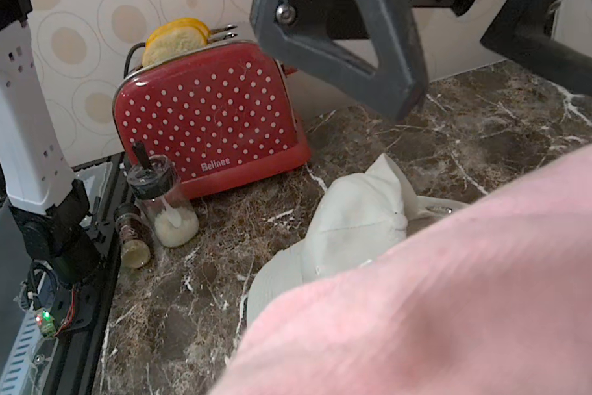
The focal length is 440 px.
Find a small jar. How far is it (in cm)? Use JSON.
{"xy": [158, 186], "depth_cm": 56.5}
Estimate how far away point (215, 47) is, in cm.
57.5
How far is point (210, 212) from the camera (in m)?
0.658
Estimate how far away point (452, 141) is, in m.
0.610
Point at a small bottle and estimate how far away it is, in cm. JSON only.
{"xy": [135, 254], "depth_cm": 60.3}
